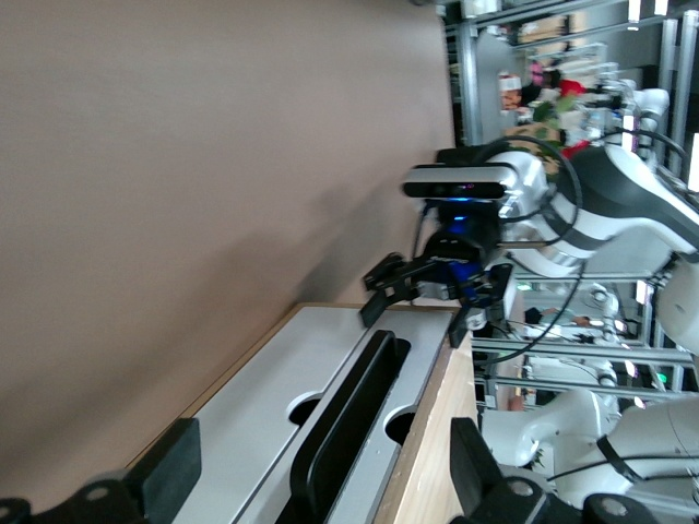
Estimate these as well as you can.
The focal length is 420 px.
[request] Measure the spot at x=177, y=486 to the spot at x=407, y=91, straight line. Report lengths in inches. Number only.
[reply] 38.0
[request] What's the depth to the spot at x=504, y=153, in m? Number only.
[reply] 0.513
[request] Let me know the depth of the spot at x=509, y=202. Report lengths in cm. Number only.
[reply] 46.9
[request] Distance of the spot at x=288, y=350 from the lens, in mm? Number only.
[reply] 435
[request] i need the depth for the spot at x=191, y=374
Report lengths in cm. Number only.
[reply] 38.0
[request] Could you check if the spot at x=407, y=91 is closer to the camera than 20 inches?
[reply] No.
